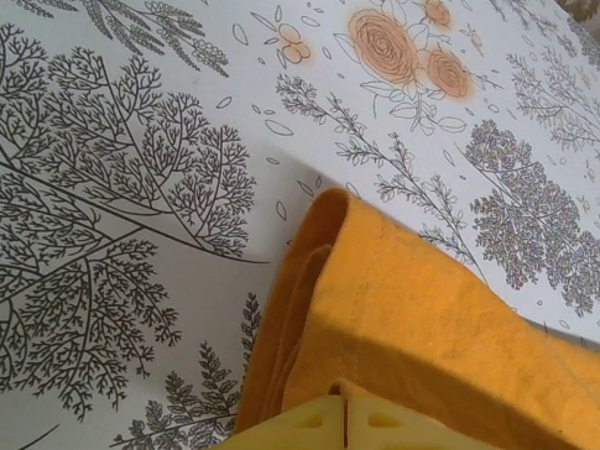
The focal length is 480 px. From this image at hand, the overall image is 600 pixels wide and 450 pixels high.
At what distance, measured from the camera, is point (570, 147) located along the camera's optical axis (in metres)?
0.283

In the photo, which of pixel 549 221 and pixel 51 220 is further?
pixel 549 221

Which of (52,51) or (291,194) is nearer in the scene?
(52,51)

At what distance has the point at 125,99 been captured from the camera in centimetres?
15.2

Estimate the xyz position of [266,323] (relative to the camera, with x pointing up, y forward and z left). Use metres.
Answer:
(-0.030, 0.147, 0.010)

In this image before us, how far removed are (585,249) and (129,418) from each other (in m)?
0.245

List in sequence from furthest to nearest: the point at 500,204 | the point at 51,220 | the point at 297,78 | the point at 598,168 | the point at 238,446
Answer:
the point at 598,168 > the point at 500,204 > the point at 297,78 > the point at 51,220 > the point at 238,446

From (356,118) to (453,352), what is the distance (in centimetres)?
10.0

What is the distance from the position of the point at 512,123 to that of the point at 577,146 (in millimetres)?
63

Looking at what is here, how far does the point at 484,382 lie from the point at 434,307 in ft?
0.112

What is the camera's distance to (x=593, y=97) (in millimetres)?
323

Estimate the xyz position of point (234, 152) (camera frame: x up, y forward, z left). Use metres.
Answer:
(0.024, 0.164, 0.022)

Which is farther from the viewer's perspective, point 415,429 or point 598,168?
point 598,168

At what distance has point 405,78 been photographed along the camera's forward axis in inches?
8.81

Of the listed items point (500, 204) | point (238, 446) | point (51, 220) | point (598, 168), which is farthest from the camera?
point (598, 168)

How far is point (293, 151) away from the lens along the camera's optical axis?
0.177 metres

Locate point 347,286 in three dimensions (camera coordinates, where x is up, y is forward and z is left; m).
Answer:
(-0.019, 0.150, -0.015)

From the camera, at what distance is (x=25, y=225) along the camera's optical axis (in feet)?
0.415

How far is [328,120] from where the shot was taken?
0.624 ft

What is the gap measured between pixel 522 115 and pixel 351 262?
0.175m

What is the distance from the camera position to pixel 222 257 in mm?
150

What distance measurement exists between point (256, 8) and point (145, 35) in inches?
1.94

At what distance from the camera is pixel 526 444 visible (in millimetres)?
171
